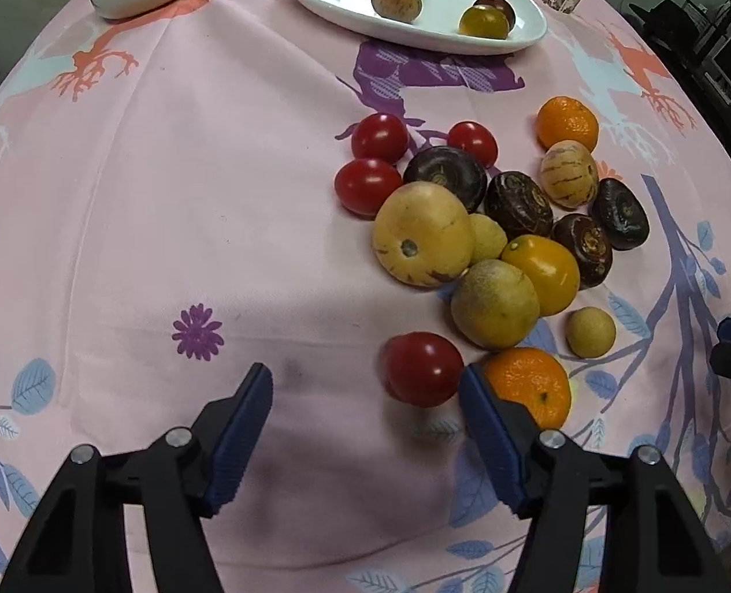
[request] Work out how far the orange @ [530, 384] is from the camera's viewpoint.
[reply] 12.7 cm
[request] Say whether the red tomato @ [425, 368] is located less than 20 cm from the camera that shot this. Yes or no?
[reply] yes
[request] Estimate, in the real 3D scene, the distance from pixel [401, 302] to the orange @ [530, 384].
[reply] 7.0 cm
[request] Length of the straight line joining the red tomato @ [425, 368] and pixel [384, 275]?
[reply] 5.4 cm
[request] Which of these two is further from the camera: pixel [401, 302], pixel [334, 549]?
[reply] pixel [401, 302]
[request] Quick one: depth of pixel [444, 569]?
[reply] 12.3 cm
